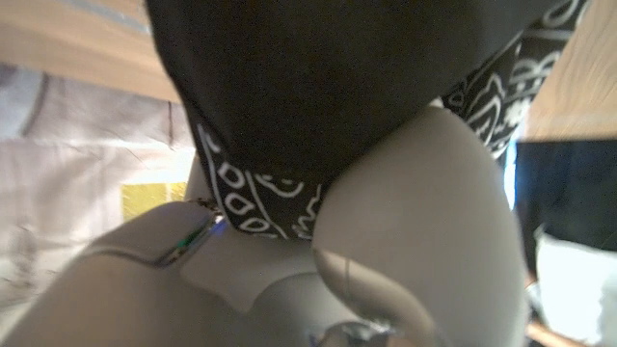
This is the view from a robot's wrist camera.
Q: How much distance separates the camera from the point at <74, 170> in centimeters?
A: 36.4
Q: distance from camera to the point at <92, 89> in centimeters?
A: 37.1
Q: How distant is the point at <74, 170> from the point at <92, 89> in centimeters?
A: 13.2
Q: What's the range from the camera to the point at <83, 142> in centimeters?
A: 36.9
